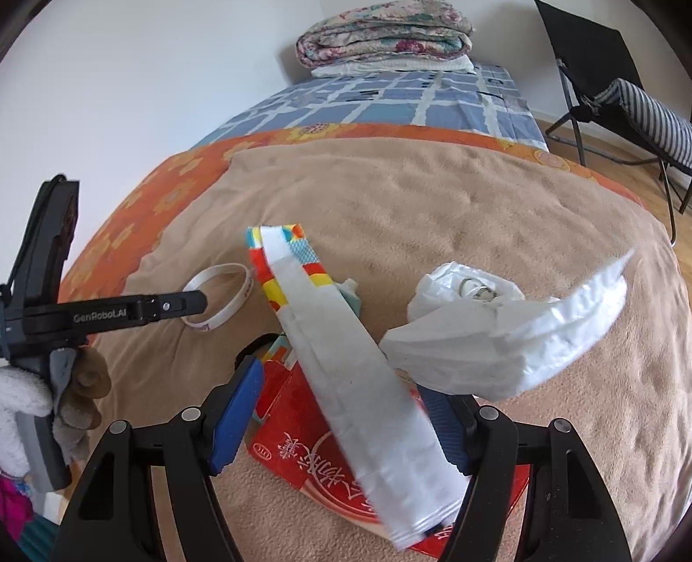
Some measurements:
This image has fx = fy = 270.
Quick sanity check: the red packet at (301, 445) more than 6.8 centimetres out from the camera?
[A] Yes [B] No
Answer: A
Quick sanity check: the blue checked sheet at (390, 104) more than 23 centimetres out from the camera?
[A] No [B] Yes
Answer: B
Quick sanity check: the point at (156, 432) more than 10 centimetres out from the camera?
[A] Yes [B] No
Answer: B
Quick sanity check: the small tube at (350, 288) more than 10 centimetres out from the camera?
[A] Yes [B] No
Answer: A
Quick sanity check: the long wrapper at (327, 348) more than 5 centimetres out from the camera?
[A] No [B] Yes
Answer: B
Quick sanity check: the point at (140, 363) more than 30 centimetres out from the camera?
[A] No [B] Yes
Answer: A
